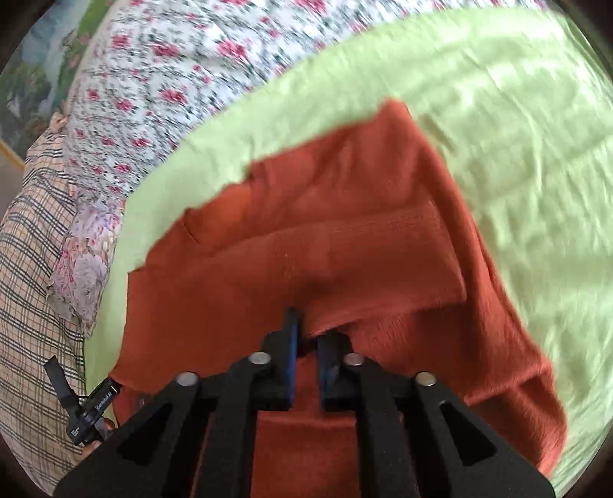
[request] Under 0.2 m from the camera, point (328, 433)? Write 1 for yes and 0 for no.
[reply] 1
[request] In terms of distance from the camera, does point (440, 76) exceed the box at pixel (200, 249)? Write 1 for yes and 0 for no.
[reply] I don't see any box in this image.
